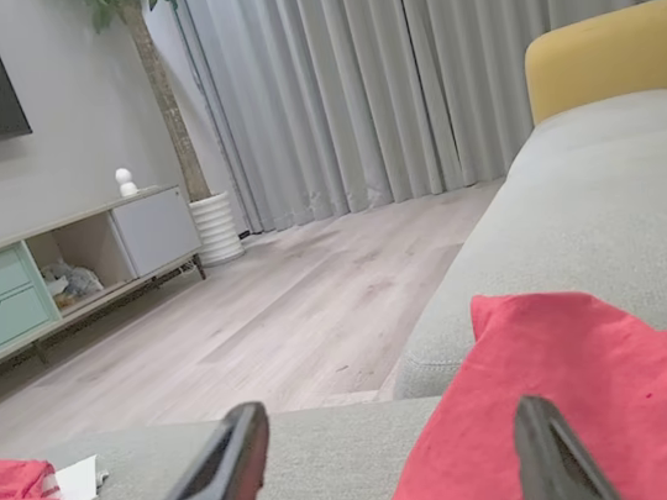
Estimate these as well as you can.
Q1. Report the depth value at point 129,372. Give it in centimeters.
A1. It's 203.7 centimeters away.

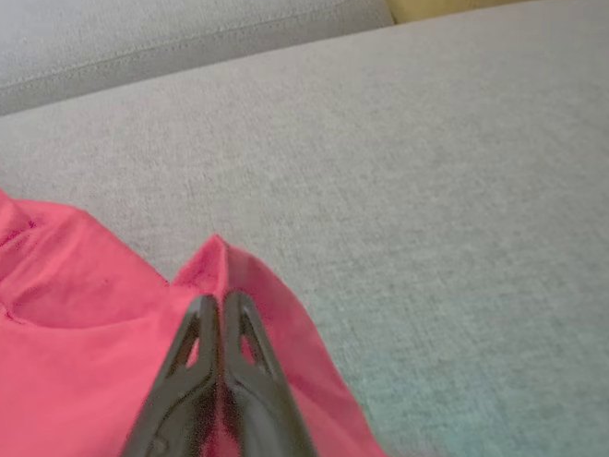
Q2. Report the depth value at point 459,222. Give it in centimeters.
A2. It's 17.7 centimeters away.

